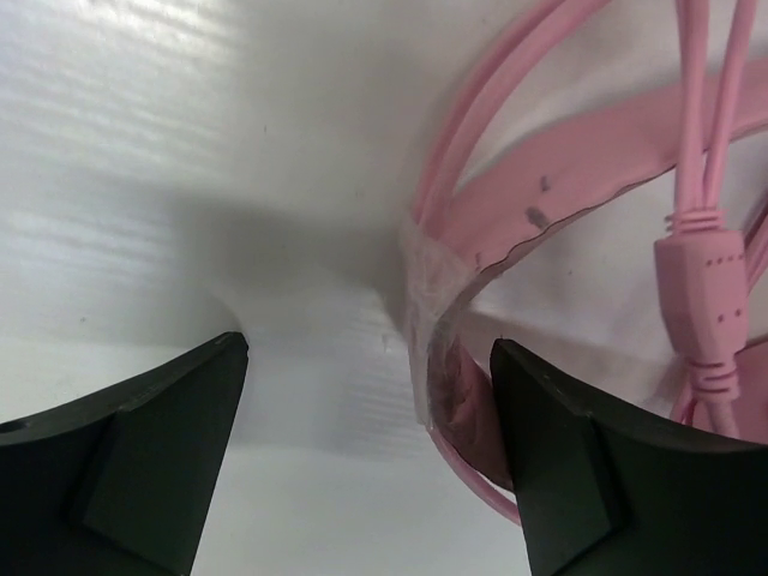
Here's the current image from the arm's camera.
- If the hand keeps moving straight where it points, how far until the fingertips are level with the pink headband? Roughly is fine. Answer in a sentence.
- The forward offset of the pink headband from the gripper's fingertips along the gripper's axis is 12 mm.
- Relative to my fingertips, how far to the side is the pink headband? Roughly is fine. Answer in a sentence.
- The sideways correction needed to align the end effector with the pink headband is 28 mm to the right.
